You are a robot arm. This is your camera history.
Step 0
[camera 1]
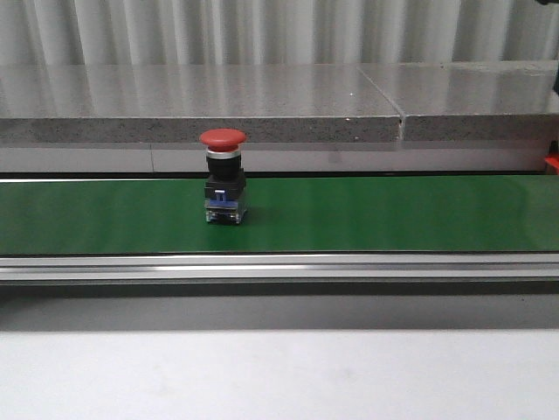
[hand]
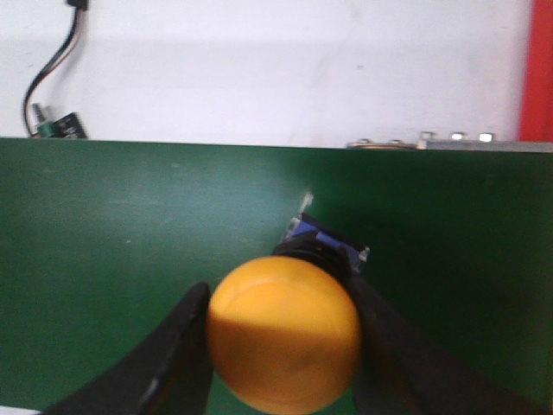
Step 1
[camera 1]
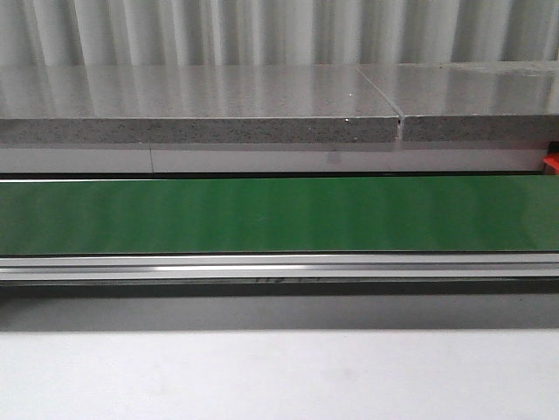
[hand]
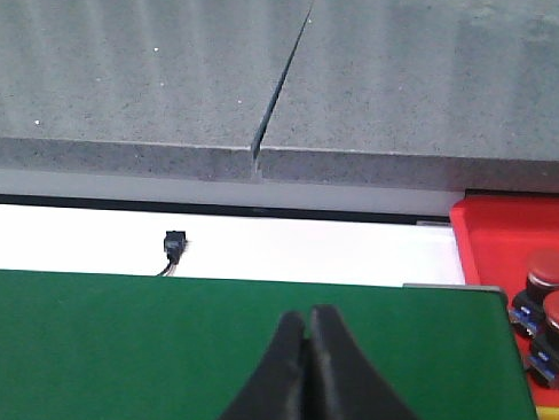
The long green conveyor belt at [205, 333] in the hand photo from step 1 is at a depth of 16 in.
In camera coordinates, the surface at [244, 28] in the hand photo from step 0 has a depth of 11 in.
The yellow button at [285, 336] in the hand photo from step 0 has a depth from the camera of 4 in.
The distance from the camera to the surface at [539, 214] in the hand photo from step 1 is 23 in.
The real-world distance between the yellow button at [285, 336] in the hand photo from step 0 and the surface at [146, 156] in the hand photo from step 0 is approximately 6 in.
